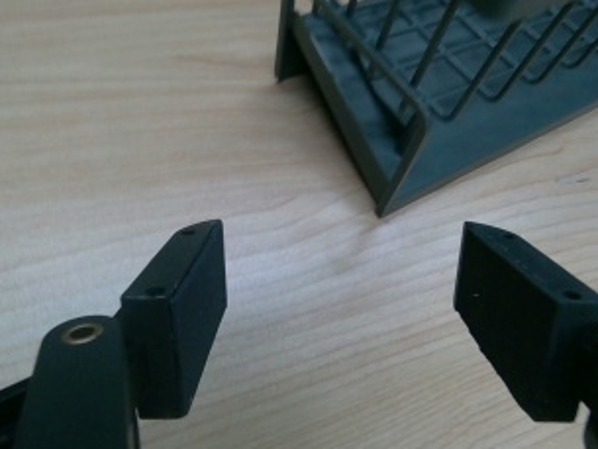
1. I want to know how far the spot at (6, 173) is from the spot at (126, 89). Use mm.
~65 mm
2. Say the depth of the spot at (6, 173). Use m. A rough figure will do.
~0.17 m
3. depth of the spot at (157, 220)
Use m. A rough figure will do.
~0.17 m
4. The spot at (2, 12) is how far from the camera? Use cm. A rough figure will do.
~21 cm
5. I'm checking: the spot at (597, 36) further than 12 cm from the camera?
yes
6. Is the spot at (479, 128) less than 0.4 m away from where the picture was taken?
yes
